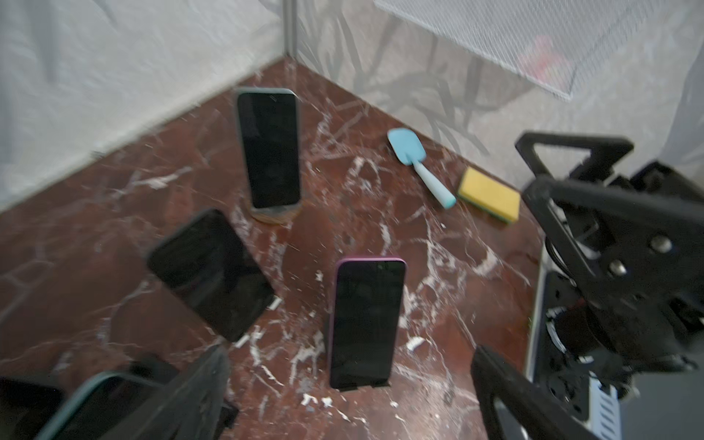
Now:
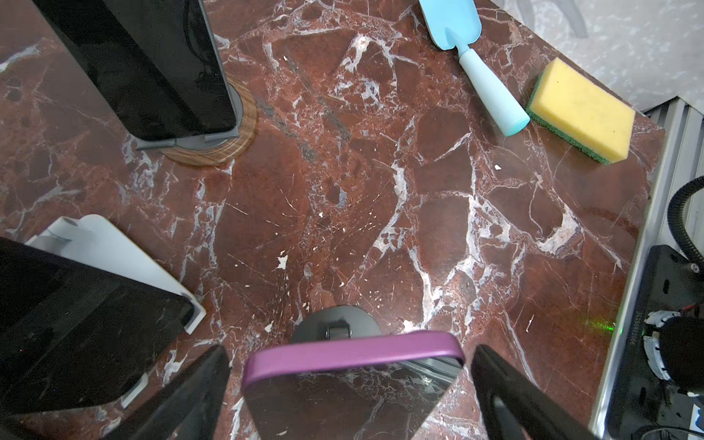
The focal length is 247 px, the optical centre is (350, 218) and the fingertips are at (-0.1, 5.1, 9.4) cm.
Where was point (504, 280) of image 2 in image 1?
[454, 290]
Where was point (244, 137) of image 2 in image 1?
[298, 209]
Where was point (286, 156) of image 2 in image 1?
[320, 219]
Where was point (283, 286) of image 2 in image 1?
[320, 290]
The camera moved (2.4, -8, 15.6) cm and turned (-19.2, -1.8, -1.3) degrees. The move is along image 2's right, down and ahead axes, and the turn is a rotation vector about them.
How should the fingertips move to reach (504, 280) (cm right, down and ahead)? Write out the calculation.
Match in image 1: (454, 290)
Lens distortion: small
With the camera's turn undone = (454, 290) rotated by (19.2, 1.8, 1.3) degrees = (458, 208)
Parallax in y = 208 - 280 = -72 px
Pixels from centre = 208 - 218 = -10 px
Depth = (focal length * move down - pixels from centre * move ahead) / parallax = (247 * (-8) - (-10) * 15.6) / (-72) = (-1976 - (-156)) / (-72) = -1820 / (-72) = 25.3 cm
Right of the camera ~ 15.8 cm
Down from the camera ~ 5.9 cm
Offset = (right, down, depth) - fingertips = (15.8, 5.9, 25.3) - (-0.1, 5.1, 9.4) = (15.9, 0.8, 15.9) cm
Between the fingers? no
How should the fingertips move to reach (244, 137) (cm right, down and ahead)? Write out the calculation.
Match in image 1: (298, 209)
Lens distortion: small
With the camera's turn undone = (298, 209) rotated by (19.2, 1.8, 1.3) degrees = (304, 121)
Parallax in x = 304 - 244 = 60 px
Pixels from centre = 304 - 350 = -46 px
Depth = (focal length * move right - pixels from centre * move ahead) / parallax = (247 * 2.4 - (-46) * 15.6) / 60 = (592.8 - (-717.6)) / 60 = 1310.4 / 60 = 21.8 cm
Right of the camera ~ -9.4 cm
Down from the camera ~ -6.7 cm
Offset = (right, down, depth) - fingertips = (-9.4, -6.7, 21.8) - (-0.1, 5.1, 9.4) = (-9.3, -11.8, 12.4) cm
Between the fingers? no
